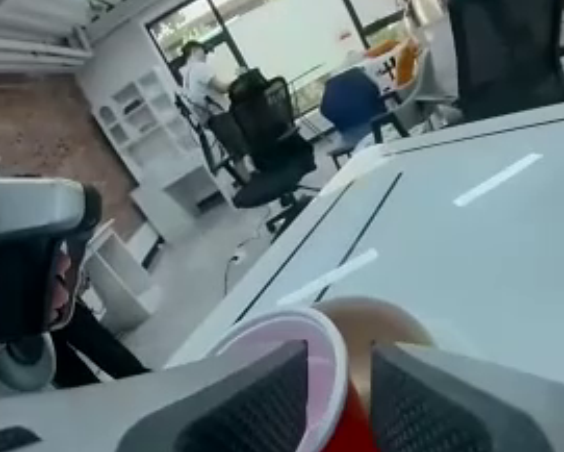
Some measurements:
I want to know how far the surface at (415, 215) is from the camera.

0.283 m

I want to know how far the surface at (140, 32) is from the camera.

3.439 m

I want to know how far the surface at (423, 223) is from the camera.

0.266 m

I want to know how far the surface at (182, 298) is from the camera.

2.381 m

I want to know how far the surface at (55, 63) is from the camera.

2.952 m

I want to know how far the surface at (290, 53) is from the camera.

3.665 m

